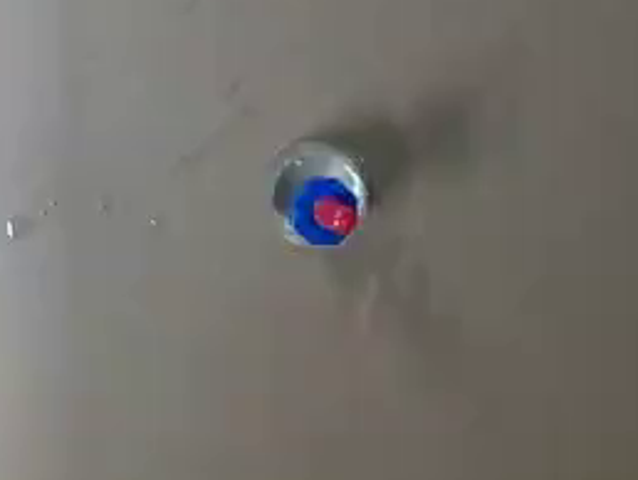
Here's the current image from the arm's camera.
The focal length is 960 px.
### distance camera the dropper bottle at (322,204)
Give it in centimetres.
49.9 cm

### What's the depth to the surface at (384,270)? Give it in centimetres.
62.1 cm

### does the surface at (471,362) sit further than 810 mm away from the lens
No

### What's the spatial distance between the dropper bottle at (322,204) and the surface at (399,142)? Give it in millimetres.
122 mm

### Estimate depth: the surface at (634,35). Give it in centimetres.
60.4 cm

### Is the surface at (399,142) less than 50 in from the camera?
Yes

